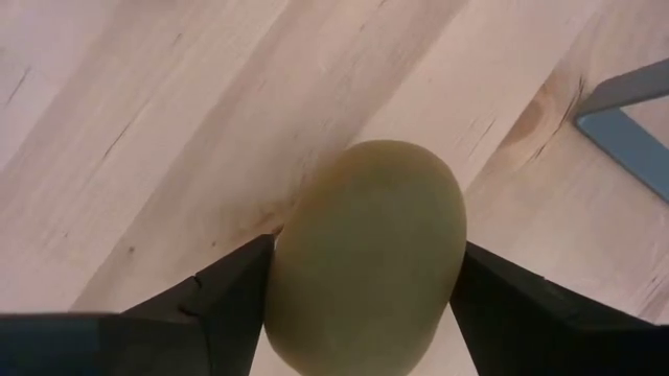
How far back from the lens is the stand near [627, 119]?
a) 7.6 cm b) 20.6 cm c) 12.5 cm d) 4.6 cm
c
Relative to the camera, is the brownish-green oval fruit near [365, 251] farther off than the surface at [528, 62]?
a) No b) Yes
a
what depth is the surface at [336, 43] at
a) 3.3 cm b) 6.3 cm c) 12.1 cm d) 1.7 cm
c
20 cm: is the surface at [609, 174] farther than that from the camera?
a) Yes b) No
b
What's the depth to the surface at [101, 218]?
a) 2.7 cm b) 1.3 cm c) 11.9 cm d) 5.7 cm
c
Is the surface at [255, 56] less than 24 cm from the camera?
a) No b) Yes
b
